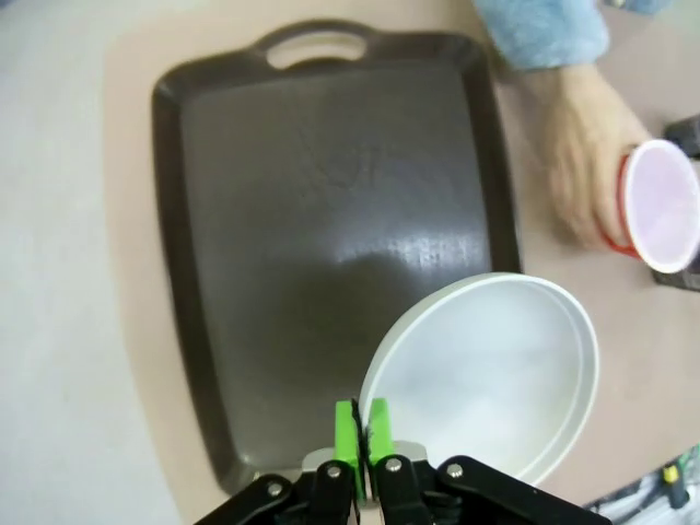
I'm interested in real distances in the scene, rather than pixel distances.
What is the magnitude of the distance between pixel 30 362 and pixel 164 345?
0.157 m

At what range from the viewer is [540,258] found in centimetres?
32.8

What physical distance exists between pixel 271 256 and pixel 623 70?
0.437 meters

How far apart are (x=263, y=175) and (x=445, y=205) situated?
0.512 ft

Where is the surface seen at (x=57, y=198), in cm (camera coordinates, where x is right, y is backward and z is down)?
(-25.6, -29.0, -6.6)

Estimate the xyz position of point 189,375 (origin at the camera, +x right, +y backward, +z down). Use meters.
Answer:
(-0.130, -0.316, 0.090)

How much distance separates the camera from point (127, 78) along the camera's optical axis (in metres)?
0.288

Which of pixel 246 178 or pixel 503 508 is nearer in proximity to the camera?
pixel 503 508

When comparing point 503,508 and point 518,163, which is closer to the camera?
point 503,508

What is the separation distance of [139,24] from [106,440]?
1.300ft

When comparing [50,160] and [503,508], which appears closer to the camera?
[503,508]

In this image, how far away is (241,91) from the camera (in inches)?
11.87

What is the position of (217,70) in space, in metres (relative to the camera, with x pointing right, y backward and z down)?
(-0.105, -0.294, -0.169)

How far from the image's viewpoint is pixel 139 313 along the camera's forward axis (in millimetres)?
312

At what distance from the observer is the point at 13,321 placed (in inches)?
11.48

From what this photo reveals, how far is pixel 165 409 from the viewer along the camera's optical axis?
0.322m

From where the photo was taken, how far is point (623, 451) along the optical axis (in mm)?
353

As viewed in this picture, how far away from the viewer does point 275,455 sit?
0.333m

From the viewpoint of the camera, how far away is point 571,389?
16.4cm

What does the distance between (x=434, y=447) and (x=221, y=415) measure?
221 mm

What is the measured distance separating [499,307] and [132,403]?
322 millimetres
